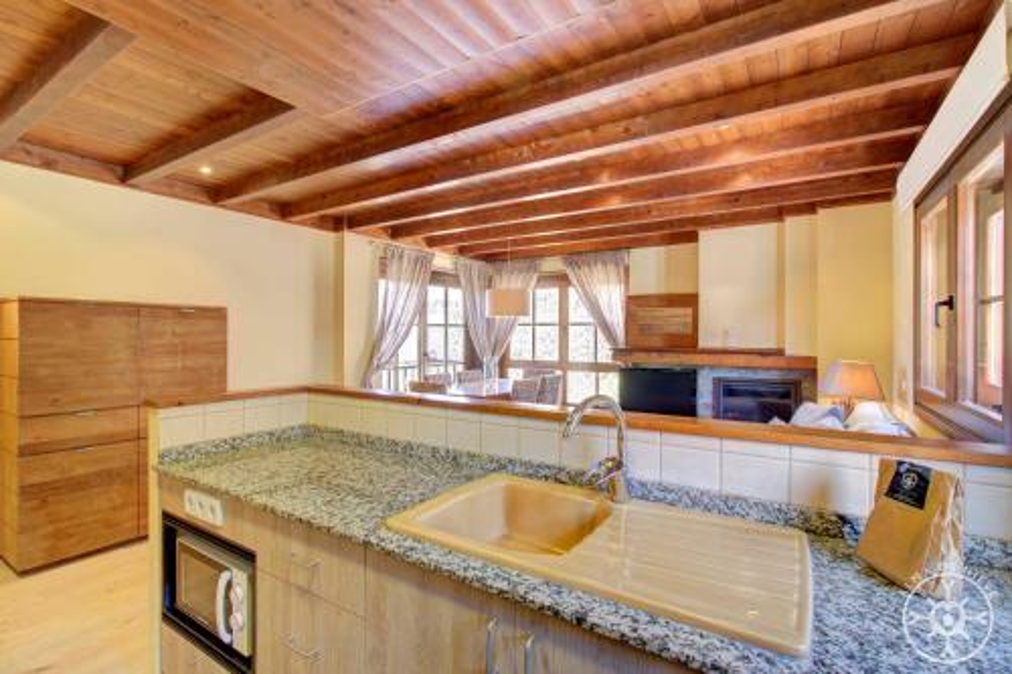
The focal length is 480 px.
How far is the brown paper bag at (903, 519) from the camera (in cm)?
93.6
